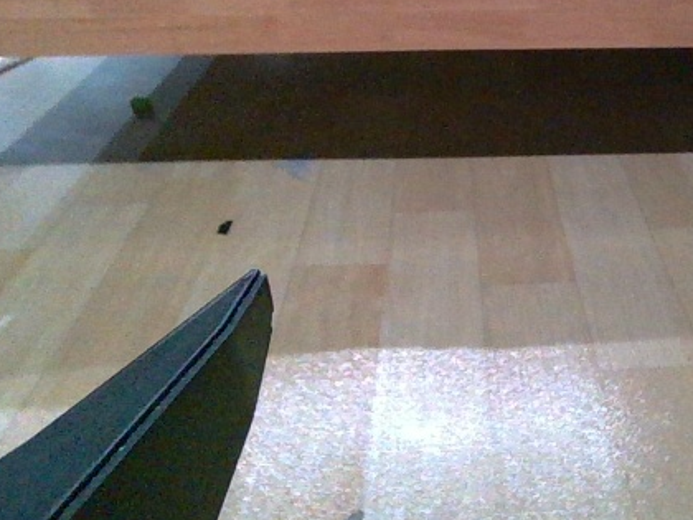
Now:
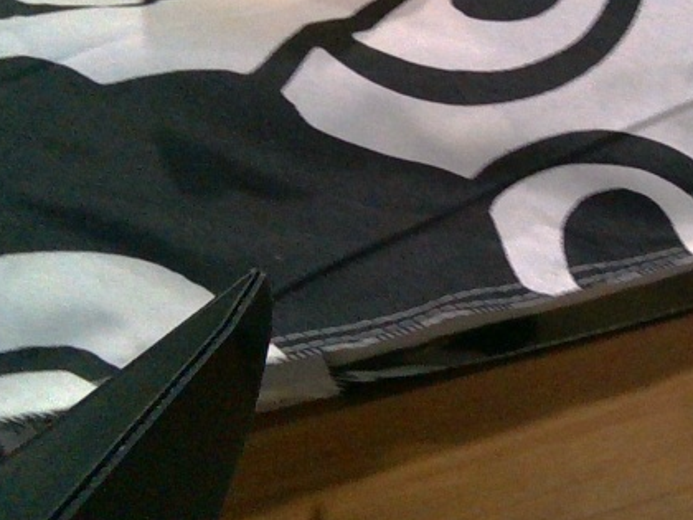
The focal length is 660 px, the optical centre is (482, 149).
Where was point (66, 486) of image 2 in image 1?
on the gripper
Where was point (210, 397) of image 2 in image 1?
on the gripper
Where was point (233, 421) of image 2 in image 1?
on the gripper
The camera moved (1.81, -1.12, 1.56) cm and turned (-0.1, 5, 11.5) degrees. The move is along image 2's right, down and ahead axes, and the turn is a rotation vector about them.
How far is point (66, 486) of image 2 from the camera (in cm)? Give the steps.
Match in image 1: it moves with the camera, so can't triangulate
Depth ≈ 6.0 cm
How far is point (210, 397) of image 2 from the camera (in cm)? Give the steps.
Match in image 1: it moves with the camera, so can't triangulate
Depth ≈ 8.1 cm
